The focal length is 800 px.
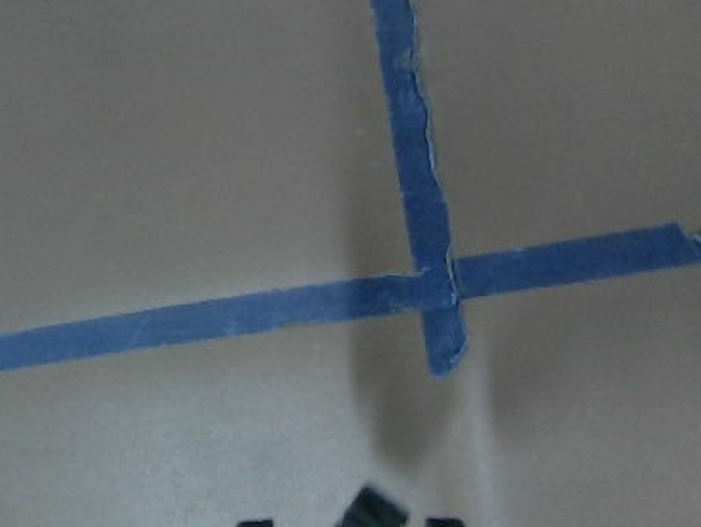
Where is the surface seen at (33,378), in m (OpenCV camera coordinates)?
(-0.086, 0.031, 0.208)

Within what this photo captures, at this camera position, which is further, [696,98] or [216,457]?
[216,457]

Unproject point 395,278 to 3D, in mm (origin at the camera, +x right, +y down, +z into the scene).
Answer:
(11, 4, 193)

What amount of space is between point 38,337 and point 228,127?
0.08m

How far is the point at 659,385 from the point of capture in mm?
189

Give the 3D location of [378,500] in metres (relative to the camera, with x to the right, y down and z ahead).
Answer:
(0.007, 0.060, 0.200)

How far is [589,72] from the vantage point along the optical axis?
18.3 cm

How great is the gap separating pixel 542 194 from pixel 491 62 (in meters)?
0.03

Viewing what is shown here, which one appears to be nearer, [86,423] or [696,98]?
[696,98]

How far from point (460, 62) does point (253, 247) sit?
0.07 m

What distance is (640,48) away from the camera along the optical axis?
18.1cm

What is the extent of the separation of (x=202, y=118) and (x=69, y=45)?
39mm

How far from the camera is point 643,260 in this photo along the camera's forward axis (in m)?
0.19

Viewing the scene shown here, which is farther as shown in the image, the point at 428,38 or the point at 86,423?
the point at 86,423

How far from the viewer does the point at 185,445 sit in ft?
0.67

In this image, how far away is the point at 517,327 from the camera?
19.1 cm

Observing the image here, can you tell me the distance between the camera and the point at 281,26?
0.19 meters

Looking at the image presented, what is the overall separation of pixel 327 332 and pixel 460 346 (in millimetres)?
32

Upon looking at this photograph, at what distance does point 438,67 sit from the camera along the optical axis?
0.19 meters

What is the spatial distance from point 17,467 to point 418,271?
122mm

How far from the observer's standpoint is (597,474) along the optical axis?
193 millimetres
